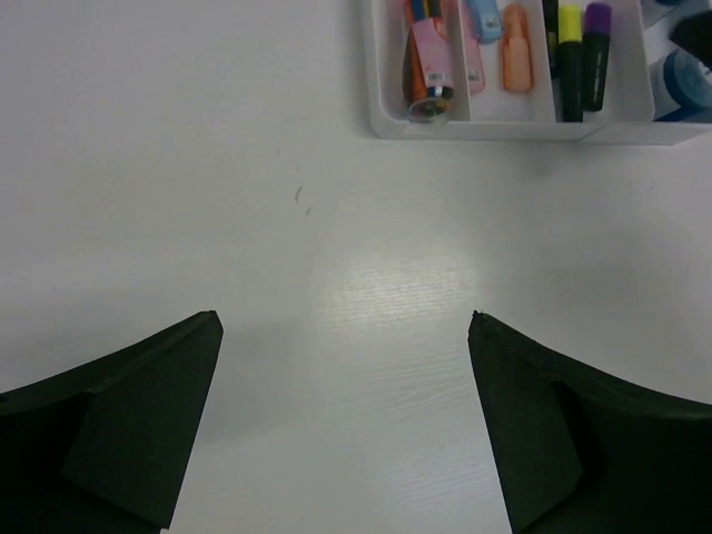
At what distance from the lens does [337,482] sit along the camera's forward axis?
1.132 feet

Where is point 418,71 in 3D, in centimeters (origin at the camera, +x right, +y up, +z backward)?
(4.7, 15.7, -34.8)

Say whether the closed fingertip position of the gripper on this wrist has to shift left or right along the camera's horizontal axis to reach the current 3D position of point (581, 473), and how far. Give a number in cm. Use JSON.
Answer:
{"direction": "right", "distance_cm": 4.5}

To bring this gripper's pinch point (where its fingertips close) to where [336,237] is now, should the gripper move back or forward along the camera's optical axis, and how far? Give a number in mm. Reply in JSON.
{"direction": "forward", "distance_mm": 215}

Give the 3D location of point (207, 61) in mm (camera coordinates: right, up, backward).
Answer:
(-125, 169, -355)

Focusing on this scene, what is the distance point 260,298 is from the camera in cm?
34.6

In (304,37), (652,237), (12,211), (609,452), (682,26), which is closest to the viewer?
(609,452)

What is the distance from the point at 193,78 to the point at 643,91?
1.337 ft

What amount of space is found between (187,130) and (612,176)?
397 millimetres

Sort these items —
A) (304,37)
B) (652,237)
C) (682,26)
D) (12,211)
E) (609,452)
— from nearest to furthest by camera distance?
(609,452), (682,26), (12,211), (304,37), (652,237)

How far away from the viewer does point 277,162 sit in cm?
35.9

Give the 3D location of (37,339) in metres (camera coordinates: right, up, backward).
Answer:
(-0.233, -0.052, -0.311)

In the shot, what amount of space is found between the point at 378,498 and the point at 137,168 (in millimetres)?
325

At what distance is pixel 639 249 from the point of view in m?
0.427

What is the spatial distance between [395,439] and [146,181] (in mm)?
287

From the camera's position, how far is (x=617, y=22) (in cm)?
42.9

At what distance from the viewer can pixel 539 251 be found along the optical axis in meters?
0.403

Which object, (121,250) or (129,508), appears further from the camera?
(121,250)

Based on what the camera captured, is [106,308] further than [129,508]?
Yes

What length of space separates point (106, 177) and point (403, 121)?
0.236 meters

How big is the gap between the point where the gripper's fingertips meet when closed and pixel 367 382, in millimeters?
222

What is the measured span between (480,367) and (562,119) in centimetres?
36.1

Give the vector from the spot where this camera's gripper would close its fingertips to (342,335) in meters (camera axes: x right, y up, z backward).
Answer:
(-0.008, -0.037, -0.208)

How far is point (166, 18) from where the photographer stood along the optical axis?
35.2cm

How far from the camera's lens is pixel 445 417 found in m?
0.369

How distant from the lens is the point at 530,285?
0.398 metres

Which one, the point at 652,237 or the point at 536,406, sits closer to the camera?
the point at 536,406
